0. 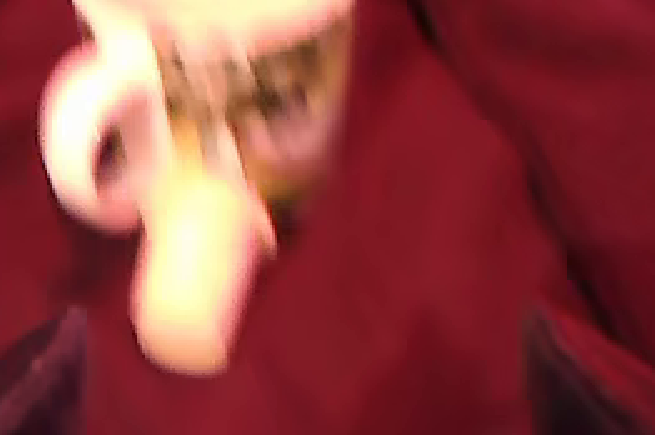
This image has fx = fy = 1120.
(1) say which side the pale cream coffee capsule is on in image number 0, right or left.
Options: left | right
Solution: left
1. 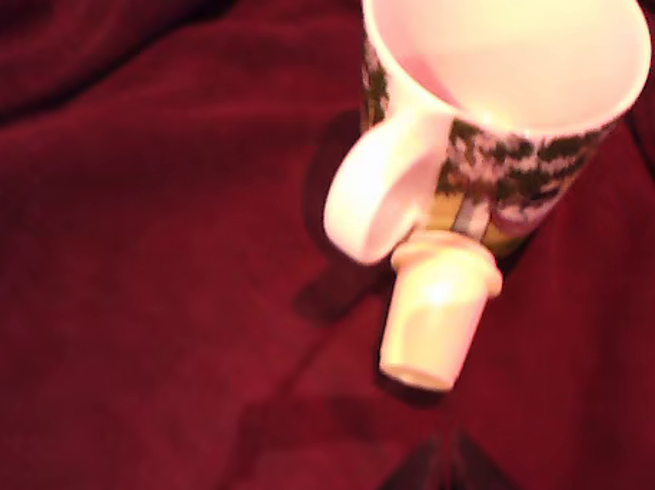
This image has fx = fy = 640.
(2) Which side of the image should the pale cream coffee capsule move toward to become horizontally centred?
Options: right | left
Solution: left
